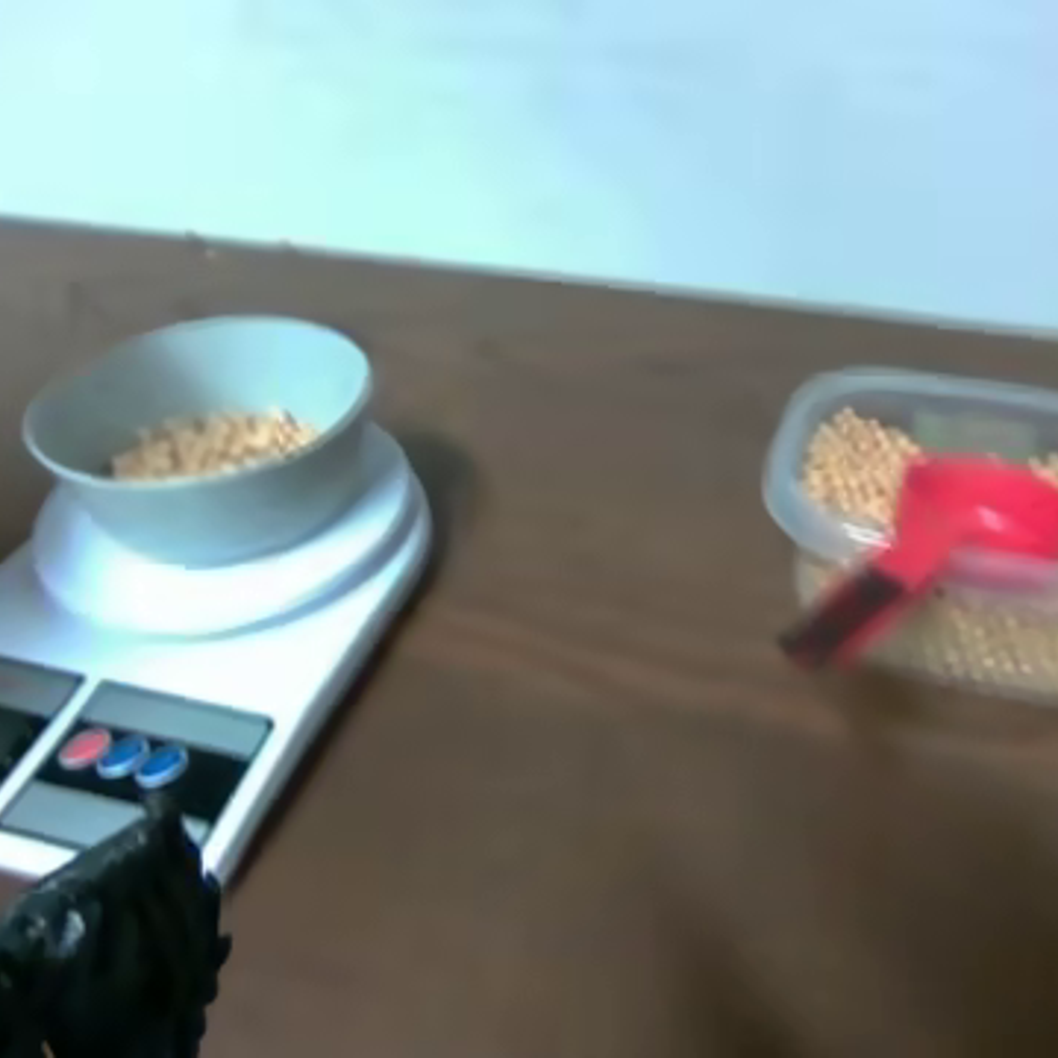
> Distance of the scale from the lens in m? Just the number.
0.324
> hey which is further back, the bowl at (221, 365) or the scoop at (980, 504)
bowl
> For a two-finger grasp, how wide is the bowl at (221, 365) in m? Just the number.
0.113
